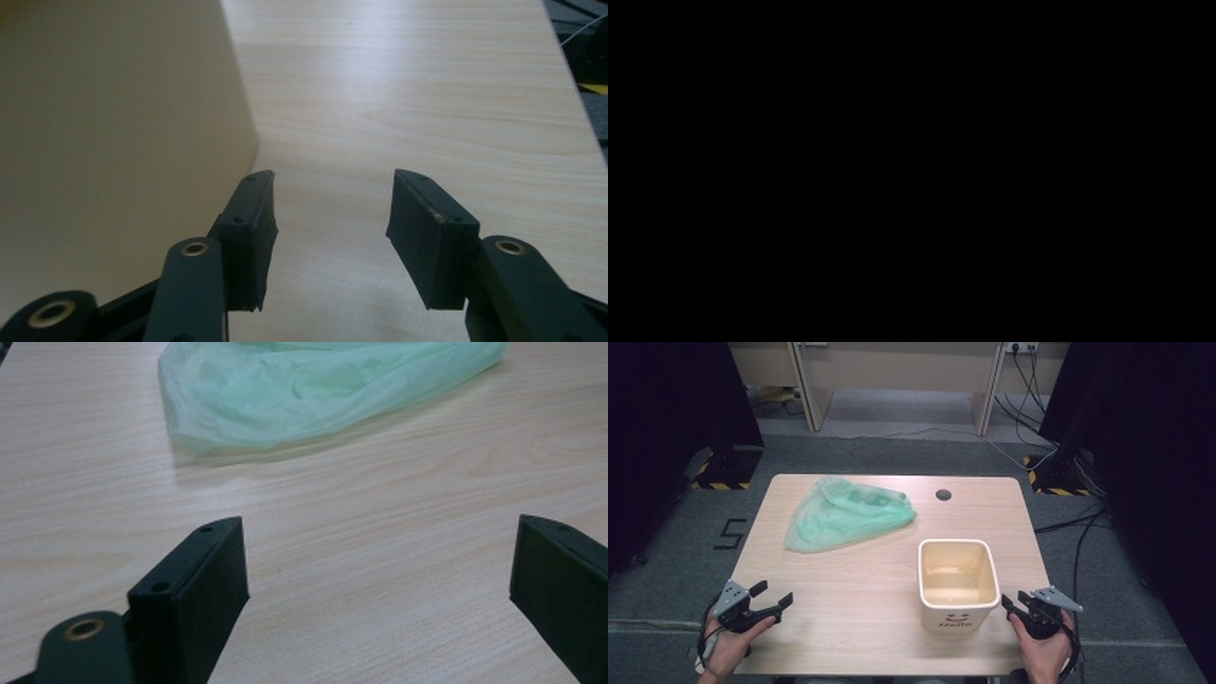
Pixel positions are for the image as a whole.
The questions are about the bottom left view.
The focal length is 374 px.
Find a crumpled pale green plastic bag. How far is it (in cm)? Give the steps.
Position in the image: (322, 363)
Edge pixels: (160, 380), (466, 380)
Size in the image = 466 - 160 = 306 px
Real size ≈ 26.2 cm
Distance = focal length * real size / size in the image = 374 * 26.2 / 306 = 32.0 cm
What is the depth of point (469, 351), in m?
0.343
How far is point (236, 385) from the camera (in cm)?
27.3
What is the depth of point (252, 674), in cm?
13.8
